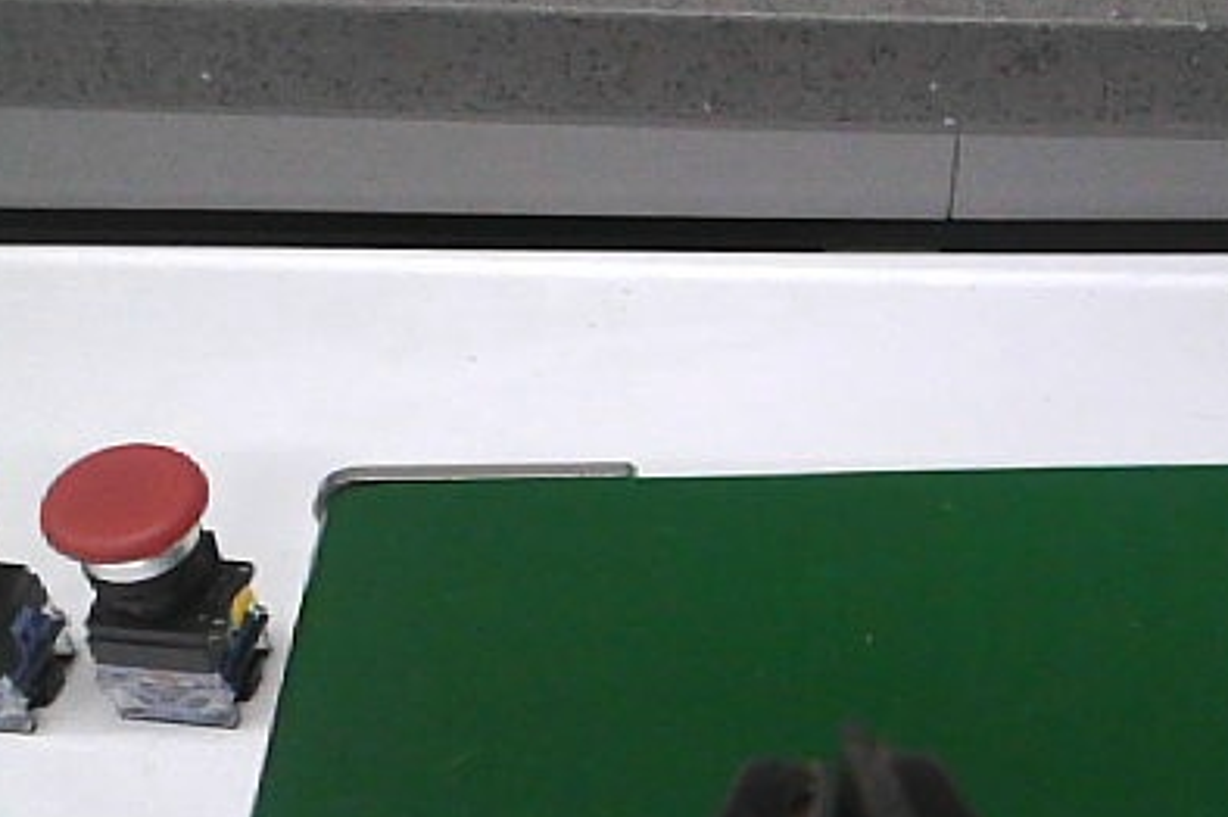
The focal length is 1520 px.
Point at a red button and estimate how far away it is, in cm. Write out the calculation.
Position in the image: (129, 500)
Opposite edges: (45, 503), (207, 503)
Size in the image = 207 - 45 = 162 px
Physical size ≈ 3.8 cm
Depth = focal length * physical size / size in the image = 1520 * 3.8 / 162 = 35.7 cm
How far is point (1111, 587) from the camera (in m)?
0.37
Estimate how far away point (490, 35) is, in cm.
50.6
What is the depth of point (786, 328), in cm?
54.4
